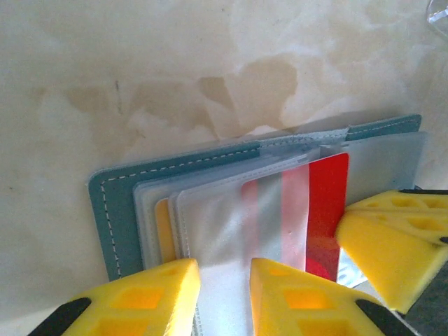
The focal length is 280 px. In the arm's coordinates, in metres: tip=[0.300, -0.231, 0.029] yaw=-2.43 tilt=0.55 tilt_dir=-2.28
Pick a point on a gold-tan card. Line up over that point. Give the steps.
Gold-tan card: pixel (162, 232)
Spot straight below the gripper: (214, 262)
Gap right in the picture ≈ -0.016 m
Gap up in the picture ≈ 0.017 m
Picture right, in the arm's axes = (cos(yaw), sin(yaw)) = (cos(-2.43), sin(-2.43)) = (-0.757, -0.653)
Picture up, in the arm's axes = (-sin(yaw), cos(yaw)) = (0.653, -0.757)
Move = gap right × picture right + gap up × picture up = -0.016 × (-0.757, -0.653) + 0.017 × (0.653, -0.757) = (0.023, -0.002) m
Goal = tip + move = (0.300, -0.231) + (0.023, -0.002) = (0.323, -0.233) m
Distance to move = √(0.023² + (-0.002)²) = 0.023 m
Already lined up (within 0.02 m)? 0.023 ≥ 0.02, so no
